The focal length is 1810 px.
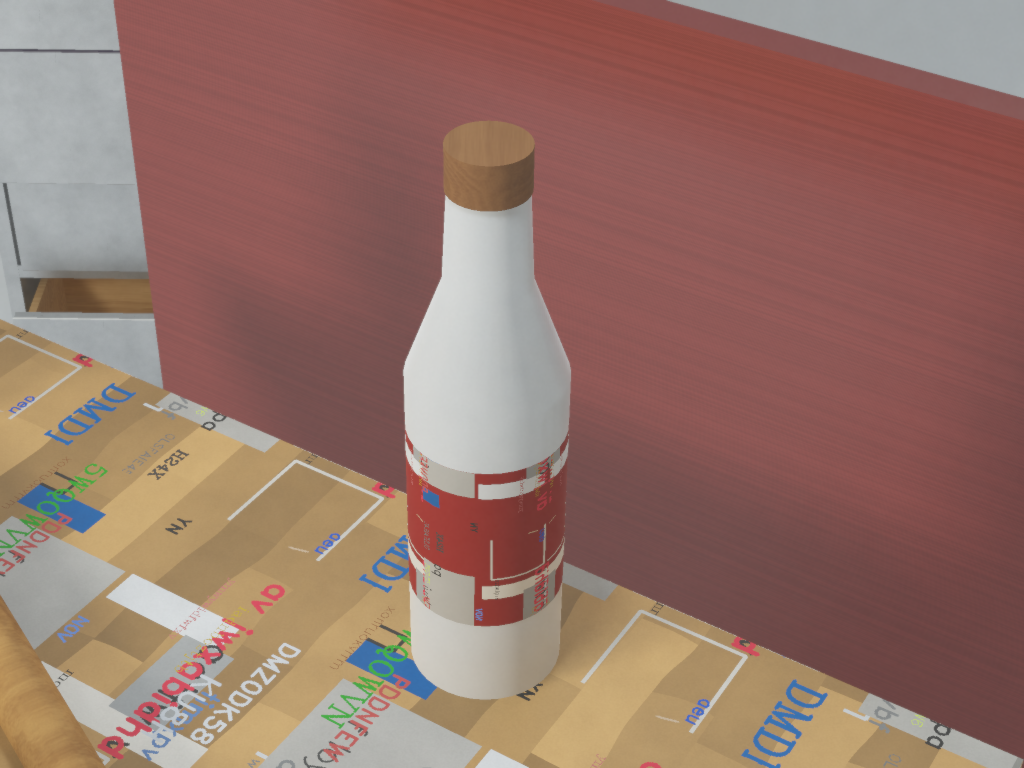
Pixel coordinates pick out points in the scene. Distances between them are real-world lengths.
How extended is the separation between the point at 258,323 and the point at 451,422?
0.535 metres

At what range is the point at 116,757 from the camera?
68.3cm

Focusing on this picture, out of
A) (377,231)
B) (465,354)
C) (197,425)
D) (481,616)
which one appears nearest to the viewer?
(465,354)

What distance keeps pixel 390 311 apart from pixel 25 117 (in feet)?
2.530

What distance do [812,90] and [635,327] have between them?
0.186 meters

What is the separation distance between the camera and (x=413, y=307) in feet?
3.474

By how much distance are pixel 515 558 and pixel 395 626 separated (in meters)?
0.095

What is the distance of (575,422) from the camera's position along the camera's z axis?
1036 millimetres

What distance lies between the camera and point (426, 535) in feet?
2.198

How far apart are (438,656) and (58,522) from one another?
0.637ft

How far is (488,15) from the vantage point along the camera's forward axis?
91.8 cm

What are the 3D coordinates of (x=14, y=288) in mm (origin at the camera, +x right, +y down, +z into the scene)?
(-533, -102, 1943)

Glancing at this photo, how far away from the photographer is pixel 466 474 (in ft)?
2.102

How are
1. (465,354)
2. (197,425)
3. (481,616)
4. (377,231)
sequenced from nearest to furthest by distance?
(465,354) < (481,616) < (197,425) < (377,231)

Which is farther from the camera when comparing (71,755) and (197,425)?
(197,425)

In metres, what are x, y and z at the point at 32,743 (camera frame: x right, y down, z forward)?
(-0.174, 0.130, 0.658)

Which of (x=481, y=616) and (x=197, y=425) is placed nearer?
(x=481, y=616)

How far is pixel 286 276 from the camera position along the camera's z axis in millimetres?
1106

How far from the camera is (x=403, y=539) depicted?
783 mm

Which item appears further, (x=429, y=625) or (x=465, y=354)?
(x=429, y=625)

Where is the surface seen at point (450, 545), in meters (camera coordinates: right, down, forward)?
(-0.023, 0.059, 0.664)

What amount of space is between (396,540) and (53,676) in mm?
155

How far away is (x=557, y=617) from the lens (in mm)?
709
